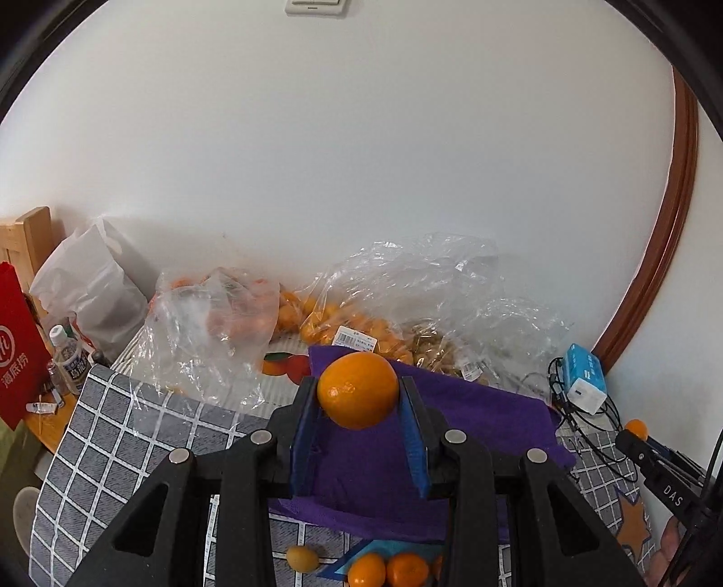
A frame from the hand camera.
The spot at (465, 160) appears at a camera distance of 13.2 inches.
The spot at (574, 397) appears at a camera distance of 15.5 inches.
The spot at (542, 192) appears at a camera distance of 13.6 inches.
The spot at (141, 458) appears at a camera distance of 7.4 inches.
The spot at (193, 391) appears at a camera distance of 10.2 inches.
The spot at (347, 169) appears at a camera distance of 13.9 inches.
